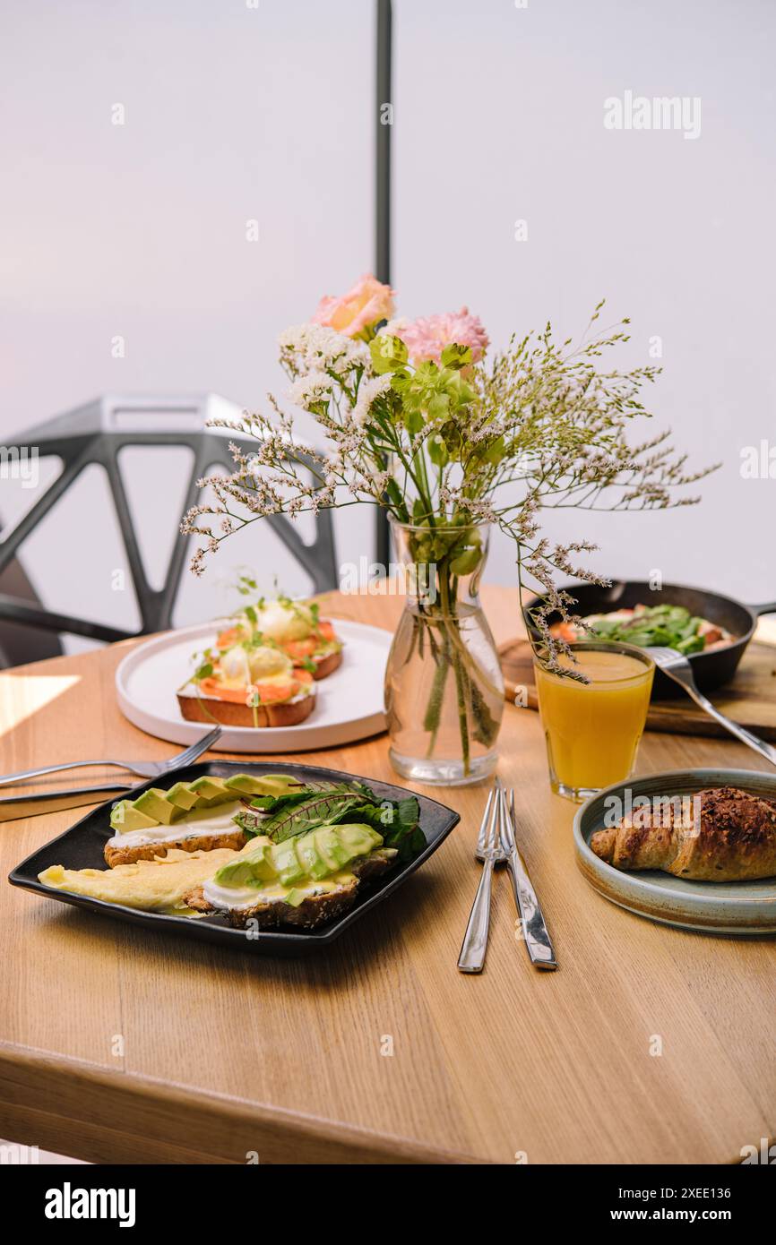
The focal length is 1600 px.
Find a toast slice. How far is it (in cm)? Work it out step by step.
Pixel: (308, 905)
Opposite edges: (195, 910), (392, 862)
Apparent size = √((392 − 195)² + (910 − 862)²) = 203 px
True size ≈ 11.8 cm
Distance = focal length × true size / apparent size = 1600 × 11.8 / 203 = 93.0 cm
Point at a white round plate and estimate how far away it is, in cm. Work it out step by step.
Pixel: (318, 731)
Opposite edges: (116, 691), (380, 696)
Apparent size = √((380 − 116)² + (696 − 691)²) = 264 px
True size ≈ 22.1 cm
Distance = focal length × true size / apparent size = 1600 × 22.1 / 264 = 133.9 cm
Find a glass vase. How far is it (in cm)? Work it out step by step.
Pixel: (443, 660)
Opposite edges: (440, 526), (444, 785)
Apparent size = √((444 − 440)² + (785 − 526)²) = 259 px
True size ≈ 18.4 cm
Distance = focal length × true size / apparent size = 1600 × 18.4 / 259 = 113.7 cm
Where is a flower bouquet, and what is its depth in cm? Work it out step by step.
Pixel: (447, 485)
Opposite edges: (388, 287), (488, 769)
Apparent size = √((488 − 388)² + (769 − 287)²) = 492 px
True size ≈ 32.8 cm
Distance = focal length × true size / apparent size = 1600 × 32.8 / 492 = 106.7 cm
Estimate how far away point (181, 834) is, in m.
1.031
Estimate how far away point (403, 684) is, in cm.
114.4
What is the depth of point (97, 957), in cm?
95.7
